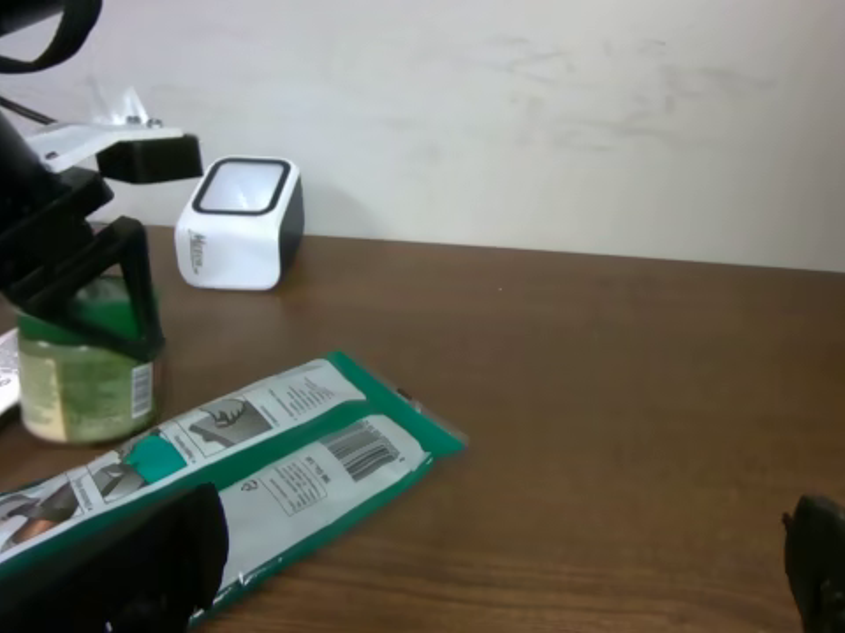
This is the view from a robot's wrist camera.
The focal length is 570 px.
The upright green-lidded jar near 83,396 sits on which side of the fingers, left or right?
Left
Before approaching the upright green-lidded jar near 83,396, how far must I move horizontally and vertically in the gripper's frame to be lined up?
21.4 centimetres left, then 9.1 centimetres down
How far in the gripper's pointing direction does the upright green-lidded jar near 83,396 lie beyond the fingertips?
About 17.8 centimetres
